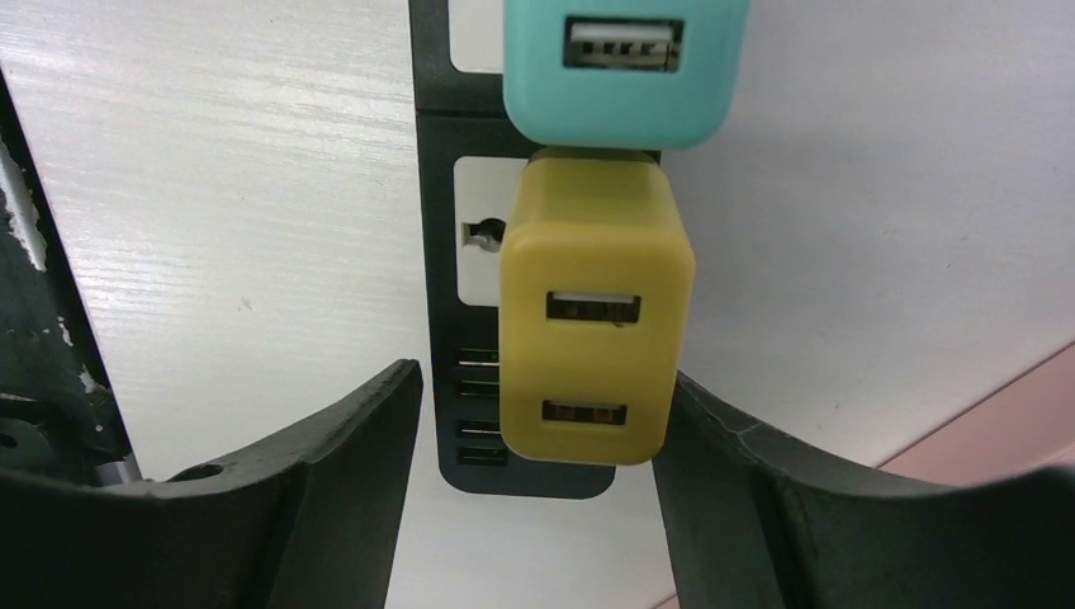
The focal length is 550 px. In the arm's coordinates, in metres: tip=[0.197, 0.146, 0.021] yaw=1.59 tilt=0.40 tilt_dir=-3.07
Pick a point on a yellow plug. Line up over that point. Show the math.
Yellow plug: pixel (595, 253)
Where the gripper would land: (530, 336)
Error right in the image ≈ 0.010 m
Error up in the image ≈ 0.058 m
Image right, in the arm's axes = (cos(yaw), sin(yaw)) = (cos(1.59), sin(1.59)) = (-0.019, 1.000)
Image up, in the arm's axes = (-sin(yaw), cos(yaw)) = (-1.000, -0.019)
Move = error right × image right + error up × image up = 0.010 × (-0.019, 1.000) + 0.058 × (-1.000, -0.019) = (-0.058, 0.009) m
Target = tip + move = (0.197, 0.146) + (-0.058, 0.009) = (0.139, 0.155) m
Distance to move = √((-0.058)² + 0.009²) = 0.059 m
Lined up already (within 0.02 m)? 0.059 ≥ 0.02, so no
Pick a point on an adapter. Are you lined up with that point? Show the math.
Adapter: pixel (621, 66)
Where the gripper would land: (530, 336)
Error right in the image ≈ 0.013 m
Error up in the image ≈ 0.080 m
Image right, in the arm's axes = (cos(yaw), sin(yaw)) = (cos(1.59), sin(1.59)) = (-0.019, 1.000)
Image up, in the arm's axes = (-sin(yaw), cos(yaw)) = (-1.000, -0.019)
Move = error right × image right + error up × image up = 0.013 × (-0.019, 1.000) + 0.080 × (-1.000, -0.019) = (-0.080, 0.011) m
Target = tip + move = (0.197, 0.146) + (-0.080, 0.011) = (0.117, 0.157) m
Distance to move = √((-0.080)² + 0.011²) = 0.081 m
Lined up (within 0.02 m)? 0.081 ≥ 0.02, so no
